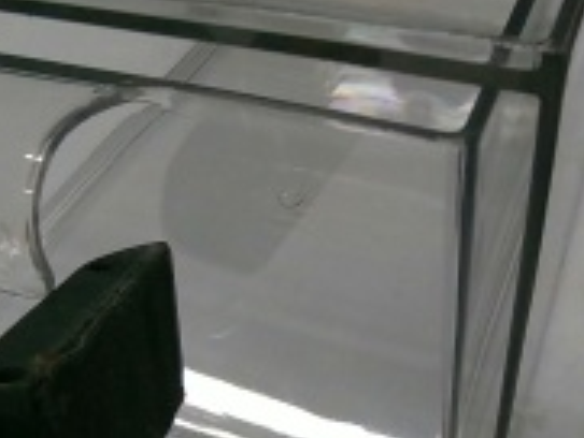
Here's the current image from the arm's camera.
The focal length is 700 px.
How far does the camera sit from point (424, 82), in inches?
2.6

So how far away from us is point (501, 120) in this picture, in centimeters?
6.4

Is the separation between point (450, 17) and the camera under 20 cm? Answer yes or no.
no

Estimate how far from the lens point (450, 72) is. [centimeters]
6.3

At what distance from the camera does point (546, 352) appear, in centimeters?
16.5

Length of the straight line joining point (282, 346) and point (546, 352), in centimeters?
6.6

